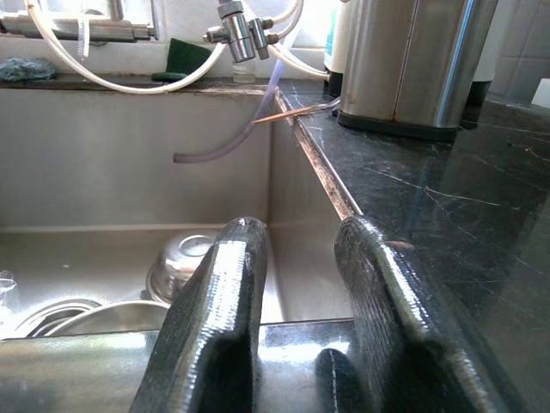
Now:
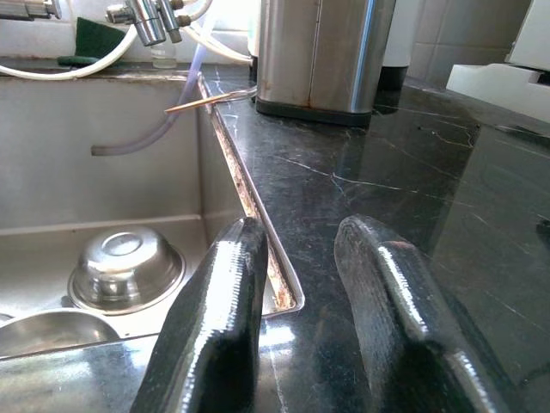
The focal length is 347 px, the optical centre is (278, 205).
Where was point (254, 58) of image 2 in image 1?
[334, 74]
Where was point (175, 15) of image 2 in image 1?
[265, 34]
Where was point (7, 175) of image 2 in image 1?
[101, 178]
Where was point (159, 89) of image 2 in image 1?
[238, 103]
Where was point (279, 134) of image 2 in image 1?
[365, 147]
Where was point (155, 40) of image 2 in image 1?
[246, 57]
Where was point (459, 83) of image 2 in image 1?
[546, 98]
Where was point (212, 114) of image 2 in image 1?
[295, 126]
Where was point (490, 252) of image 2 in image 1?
out of view
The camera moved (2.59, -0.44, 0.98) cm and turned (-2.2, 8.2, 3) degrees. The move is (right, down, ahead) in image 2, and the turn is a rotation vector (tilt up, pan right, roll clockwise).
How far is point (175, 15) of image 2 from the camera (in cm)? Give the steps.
In image 1: (265, 34)
Lens distortion: small
Without the rotation = (265, 34) rotated by (2.2, -8.2, -3) degrees = (204, 16)
Disparity in x = 204 - 175 = 29 px
Pixels from centre = 204 - 278 = -74 px
Depth = (focal length × move right - pixels from centre × move ahead) / disparity = (347 × 2.59 - (-74) × 0.98) / 29 = (898.73 - (-72.52)) / 29 = 971.25 / 29 = 33.5 cm
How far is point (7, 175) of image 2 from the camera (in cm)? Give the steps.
In image 1: (101, 178)
Lens distortion: small
Without the rotation = (101, 178) rotated by (2.2, -8.2, -3) degrees = (31, 173)
Disparity in x = 31 - 7 = 24 px
Pixels from centre = 31 - 278 = -247 px
Depth = (focal length × move right - pixels from centre × move ahead) / disparity = (347 × 2.59 - (-247) × 0.98) / 24 = (898.73 - (-242.06)) / 24 = 1140.79 / 24 = 47.5 cm
